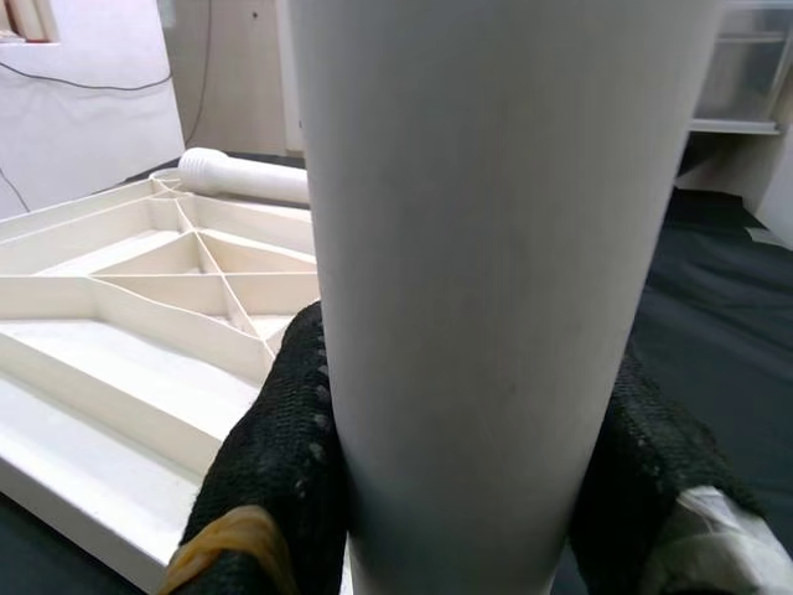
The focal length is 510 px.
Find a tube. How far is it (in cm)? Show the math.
Location: (211, 172)
Edges: (241, 195), (246, 159)
Apparent span = sqrt((246 - 241)^2 + (195 - 159)^2) = 36 px
True span: about 3.7 cm
Depth = focal length * true span / apparent span = 510 * 3.7 / 36 = 52.4 cm
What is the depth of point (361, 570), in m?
0.074
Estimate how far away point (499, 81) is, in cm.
4.5
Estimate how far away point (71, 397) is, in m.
0.265
